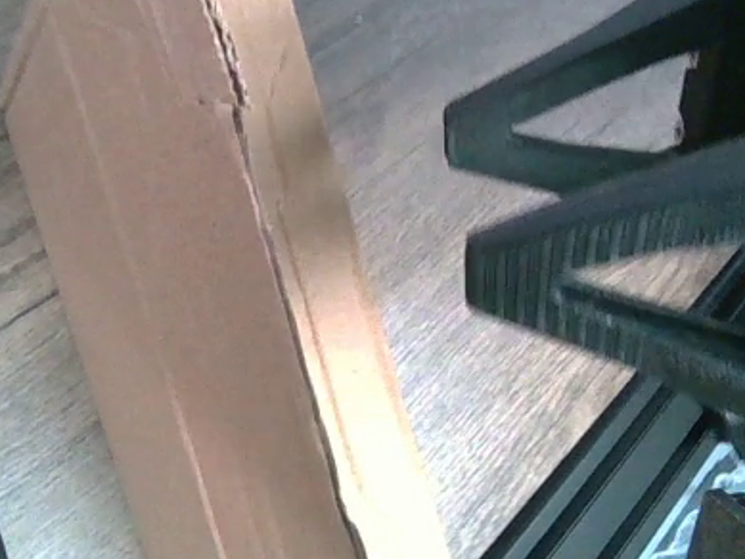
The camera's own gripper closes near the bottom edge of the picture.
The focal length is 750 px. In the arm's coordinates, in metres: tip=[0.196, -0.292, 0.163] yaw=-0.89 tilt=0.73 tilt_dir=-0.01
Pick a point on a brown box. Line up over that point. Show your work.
Brown box: pixel (158, 92)
Spot straight below the gripper: (203, 477)
Error right in the image ≈ -0.017 m
Error up in the image ≈ 0.064 m
Image right, in the arm's axes = (cos(yaw), sin(yaw)) = (cos(-0.89), sin(-0.89)) = (0.629, -0.777)
Image up, in the arm's axes = (-sin(yaw), cos(yaw)) = (0.777, 0.629)
Move = error right × image right + error up × image up = -0.017 × (0.629, -0.777) + 0.064 × (0.777, 0.629) = (0.039, 0.053) m
Goal = tip + move = (0.196, -0.292) + (0.039, 0.053) = (0.235, -0.239) m
Distance to move = √(0.039² + 0.053²) = 0.066 m
Lined up to begin with (within 0.02 m)? 0.066 ≥ 0.02, so no
